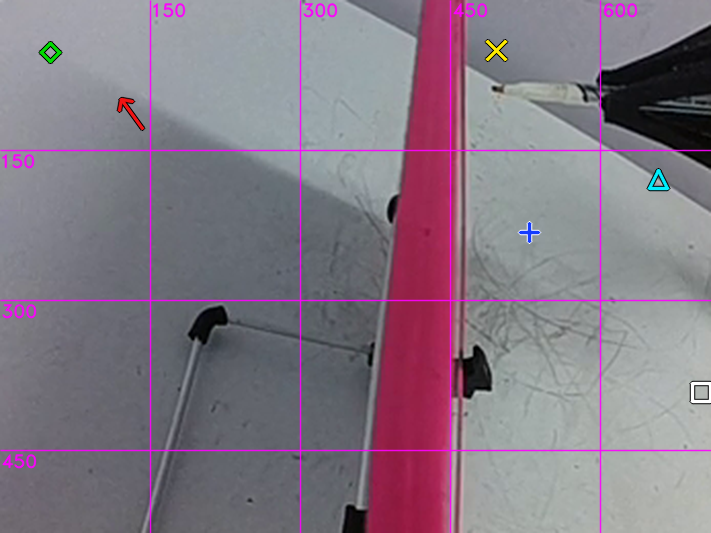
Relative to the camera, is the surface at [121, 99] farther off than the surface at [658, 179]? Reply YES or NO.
NO.
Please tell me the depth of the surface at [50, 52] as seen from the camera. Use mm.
Somewhere near 504 millimetres.
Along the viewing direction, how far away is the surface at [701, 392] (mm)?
Roughly 479 millimetres from the viewpoint.
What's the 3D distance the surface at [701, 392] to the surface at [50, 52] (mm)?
Best guess: 573 millimetres.
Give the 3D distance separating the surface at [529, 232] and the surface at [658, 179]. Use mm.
Approximately 228 millimetres.
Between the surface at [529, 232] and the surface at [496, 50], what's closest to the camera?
Pretty sure it's the surface at [529, 232].
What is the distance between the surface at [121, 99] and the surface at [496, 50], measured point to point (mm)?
~400 millimetres
